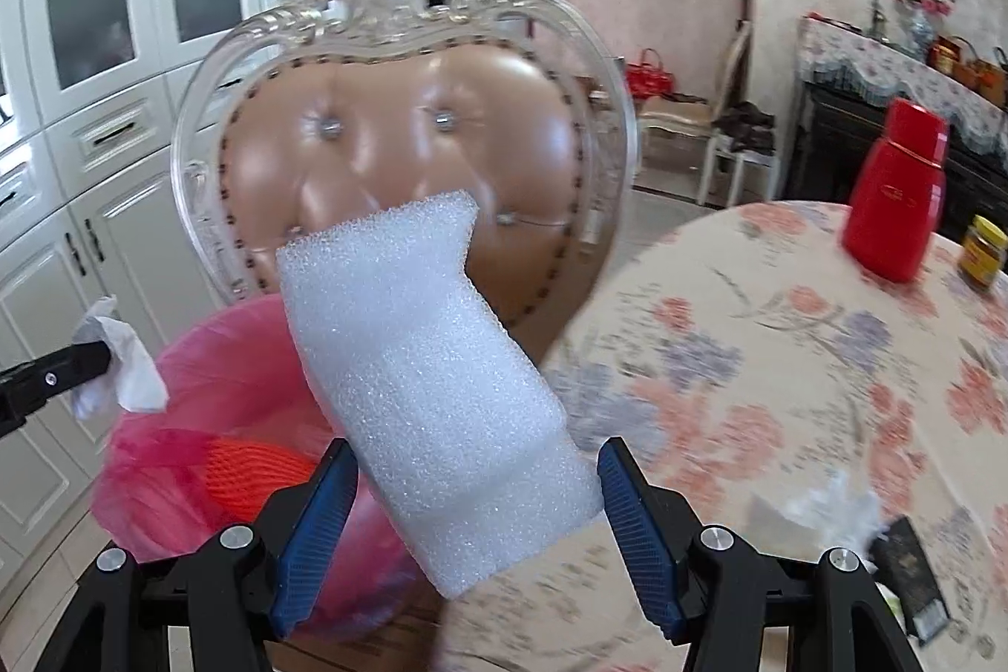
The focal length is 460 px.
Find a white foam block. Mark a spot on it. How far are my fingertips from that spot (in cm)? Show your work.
Where the fingertips would meet: pixel (481, 461), depth ≈ 12.9 cm
White foam block: pixel (452, 422), depth ≈ 10.4 cm
Forward = object depth − fingertip depth = 10.4 − 12.9 = -2.5 cm
Right of the fingertips ≈ -0.7 cm
Down from the fingertips ≈ -1.6 cm
Total distance = √(forward² + right² + down²) = √((-2.5)² + (-0.7)² + (-1.6)²) = 3.0 cm
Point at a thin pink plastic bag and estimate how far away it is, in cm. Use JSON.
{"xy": [234, 378], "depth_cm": 36.7}
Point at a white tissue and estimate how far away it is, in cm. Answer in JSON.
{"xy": [134, 385], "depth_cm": 16.8}
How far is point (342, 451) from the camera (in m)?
0.099
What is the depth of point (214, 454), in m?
0.333
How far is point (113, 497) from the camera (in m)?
0.204
